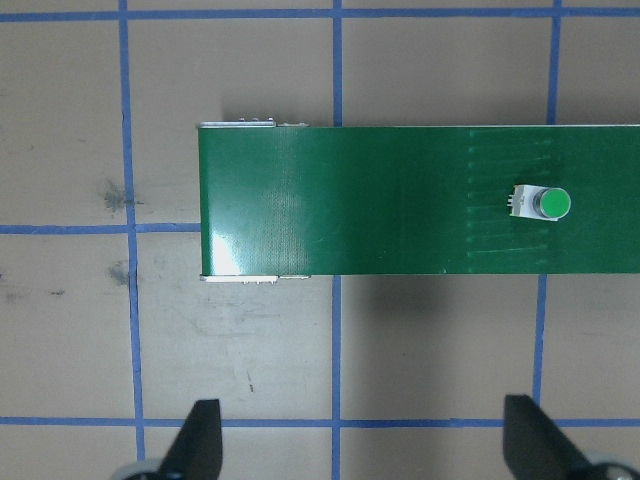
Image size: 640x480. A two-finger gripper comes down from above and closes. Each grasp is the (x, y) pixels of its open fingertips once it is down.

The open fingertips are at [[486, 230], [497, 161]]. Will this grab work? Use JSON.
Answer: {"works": false, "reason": "misses"}

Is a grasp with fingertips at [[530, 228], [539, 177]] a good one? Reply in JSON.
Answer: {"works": true}

